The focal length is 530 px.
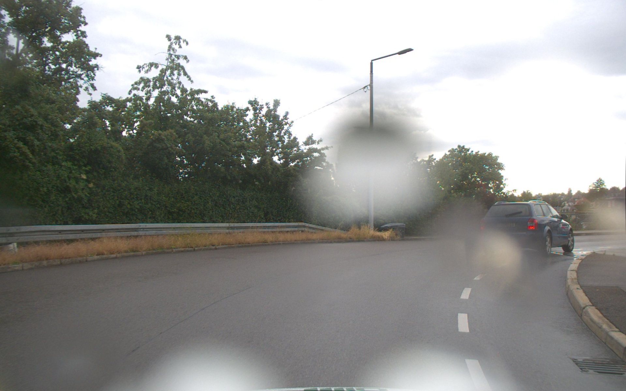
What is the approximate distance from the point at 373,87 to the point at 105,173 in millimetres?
13082

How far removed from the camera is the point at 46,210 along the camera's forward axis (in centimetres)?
1448

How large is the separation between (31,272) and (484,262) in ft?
31.6

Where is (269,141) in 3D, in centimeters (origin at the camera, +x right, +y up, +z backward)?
(-223, 223, -2408)

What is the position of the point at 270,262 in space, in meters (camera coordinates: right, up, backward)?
(-1.12, -1.58, -12.50)

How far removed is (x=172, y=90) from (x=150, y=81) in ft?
4.22

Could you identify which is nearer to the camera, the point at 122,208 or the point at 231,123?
the point at 122,208

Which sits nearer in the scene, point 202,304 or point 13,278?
point 202,304

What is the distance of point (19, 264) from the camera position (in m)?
10.1

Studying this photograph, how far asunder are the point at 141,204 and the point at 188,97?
6.62m

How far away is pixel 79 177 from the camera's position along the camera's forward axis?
15740 mm

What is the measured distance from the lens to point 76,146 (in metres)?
15.8

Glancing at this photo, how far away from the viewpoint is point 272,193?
23783mm

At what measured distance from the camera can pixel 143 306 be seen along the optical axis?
721cm

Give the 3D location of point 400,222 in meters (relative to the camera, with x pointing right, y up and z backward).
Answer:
(4.56, -1.59, -29.10)

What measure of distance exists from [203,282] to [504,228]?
814 cm

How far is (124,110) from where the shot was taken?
1880cm

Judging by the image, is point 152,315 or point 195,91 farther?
point 195,91

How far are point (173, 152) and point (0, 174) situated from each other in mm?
5511

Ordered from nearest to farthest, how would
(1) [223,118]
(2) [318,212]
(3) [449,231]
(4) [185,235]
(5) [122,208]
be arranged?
(4) [185,235]
(5) [122,208]
(1) [223,118]
(2) [318,212]
(3) [449,231]

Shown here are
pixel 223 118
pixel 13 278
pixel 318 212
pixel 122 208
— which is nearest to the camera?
pixel 13 278

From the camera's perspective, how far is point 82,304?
7124mm

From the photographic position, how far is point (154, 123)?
18264 millimetres
